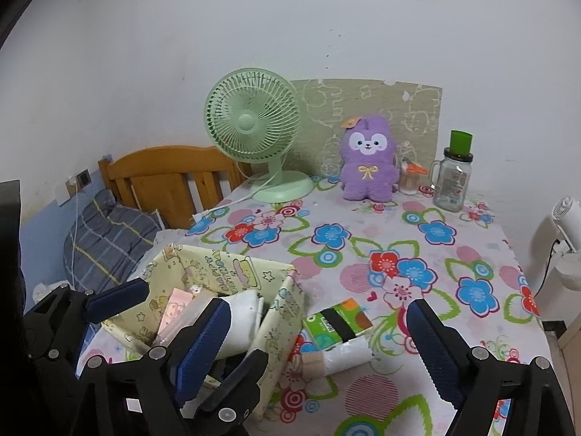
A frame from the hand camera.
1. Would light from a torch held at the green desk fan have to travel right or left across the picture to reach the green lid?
right
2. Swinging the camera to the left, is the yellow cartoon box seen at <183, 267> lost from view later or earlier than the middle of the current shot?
later
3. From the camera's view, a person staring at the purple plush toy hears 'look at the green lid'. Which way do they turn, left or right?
right
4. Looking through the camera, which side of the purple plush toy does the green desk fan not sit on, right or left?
right
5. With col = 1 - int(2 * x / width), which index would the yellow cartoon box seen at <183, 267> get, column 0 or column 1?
column 1
